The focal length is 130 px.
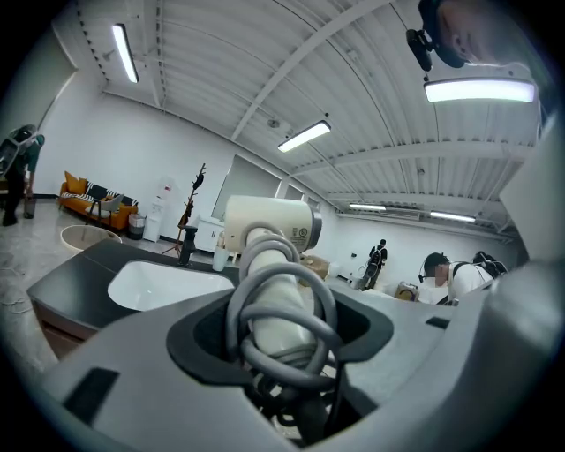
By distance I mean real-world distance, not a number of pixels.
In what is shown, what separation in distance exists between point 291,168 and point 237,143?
5.516 ft

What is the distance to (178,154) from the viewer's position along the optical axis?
2.25 m

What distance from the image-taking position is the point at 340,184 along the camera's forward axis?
12.434 feet

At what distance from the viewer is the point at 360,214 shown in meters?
4.84

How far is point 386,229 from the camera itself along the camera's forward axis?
4.11m

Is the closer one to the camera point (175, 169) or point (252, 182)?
point (175, 169)

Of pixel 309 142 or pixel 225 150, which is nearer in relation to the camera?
pixel 309 142

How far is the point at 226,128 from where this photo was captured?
253.6cm

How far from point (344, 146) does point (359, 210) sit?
359.5 cm

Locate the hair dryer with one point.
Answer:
[268,228]

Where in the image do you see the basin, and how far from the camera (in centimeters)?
[163, 282], 34.1 centimeters

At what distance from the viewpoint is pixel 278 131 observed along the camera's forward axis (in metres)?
2.39

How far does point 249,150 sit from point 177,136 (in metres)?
1.70

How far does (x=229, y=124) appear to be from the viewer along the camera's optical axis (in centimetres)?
242.1

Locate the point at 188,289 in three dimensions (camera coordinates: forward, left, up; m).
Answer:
(0.382, 0.323, -0.228)

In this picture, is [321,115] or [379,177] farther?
[379,177]

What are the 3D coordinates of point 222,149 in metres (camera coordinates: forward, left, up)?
(2.810, 1.397, 1.791)

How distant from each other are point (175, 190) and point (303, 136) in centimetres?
273.2

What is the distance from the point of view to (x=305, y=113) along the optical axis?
1.75 m
